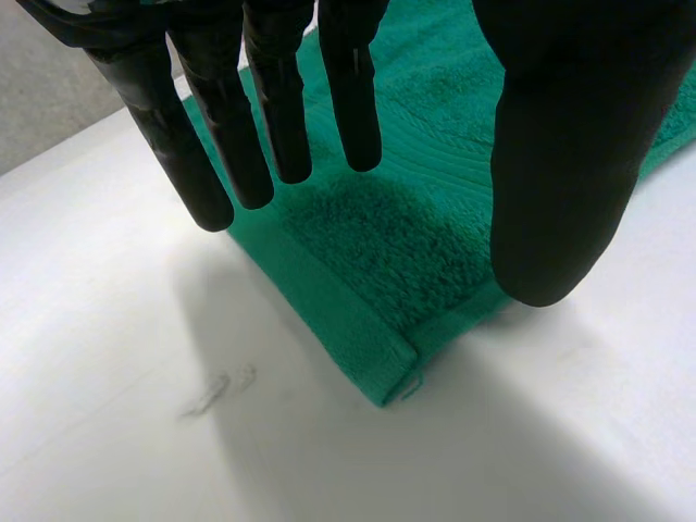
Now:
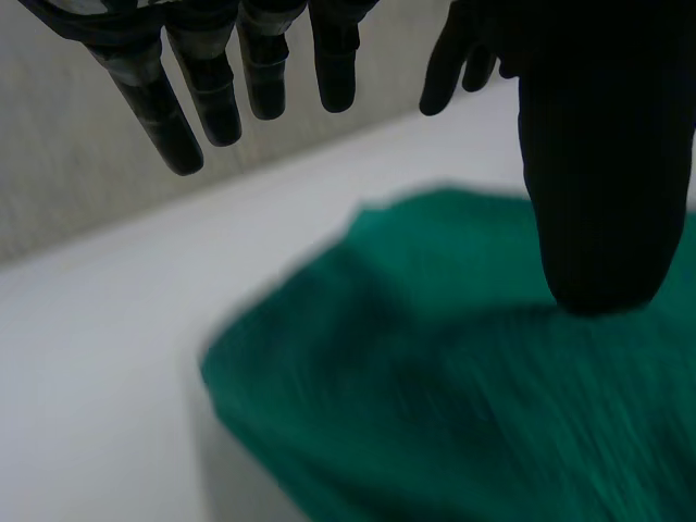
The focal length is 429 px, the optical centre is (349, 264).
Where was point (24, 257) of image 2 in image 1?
[90, 122]
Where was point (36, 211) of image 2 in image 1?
[92, 70]
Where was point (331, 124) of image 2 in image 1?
out of view
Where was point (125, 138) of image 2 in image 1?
out of view
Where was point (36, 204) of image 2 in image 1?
[91, 62]
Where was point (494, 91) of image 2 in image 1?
out of view
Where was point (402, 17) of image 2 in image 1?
out of view
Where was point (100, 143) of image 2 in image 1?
out of view
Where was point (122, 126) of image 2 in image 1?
out of view
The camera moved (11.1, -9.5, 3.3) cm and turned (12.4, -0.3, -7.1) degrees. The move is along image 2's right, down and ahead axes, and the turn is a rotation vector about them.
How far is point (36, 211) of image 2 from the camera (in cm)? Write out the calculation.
In image 1: (92, 70)
Lens distortion: small
Without the rotation = (92, 70) rotated by (-12.4, 0.3, 7.1) degrees = (133, 147)
Shift in x = 133 − 36 = 97 px
Pixels from centre = 133 − 349 = -216 px
Depth = (focal length × move right − pixels from centre × move ahead) ÷ shift = (429 × 11.1 − (-216) × 3.3) ÷ 97 = (4761.9 − (-712.8)) ÷ 97 = 5474.7 ÷ 97 = 56.4 cm
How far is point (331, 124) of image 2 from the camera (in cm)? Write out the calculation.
In image 1: out of view, so can't triangulate
Depth ≈ 69.3 cm
